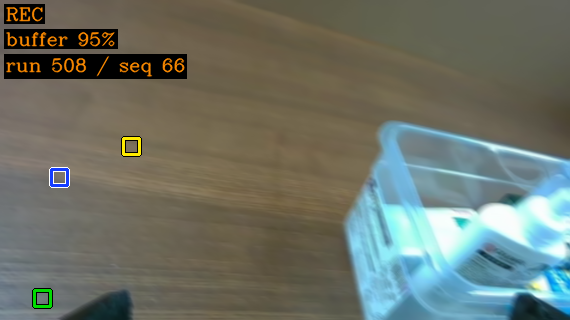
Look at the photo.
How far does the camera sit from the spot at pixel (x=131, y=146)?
12.5 in
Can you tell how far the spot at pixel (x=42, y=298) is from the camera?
8.6 in
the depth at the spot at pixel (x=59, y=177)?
11.0 in
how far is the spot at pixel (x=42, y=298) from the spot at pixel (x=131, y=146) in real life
5.1 in
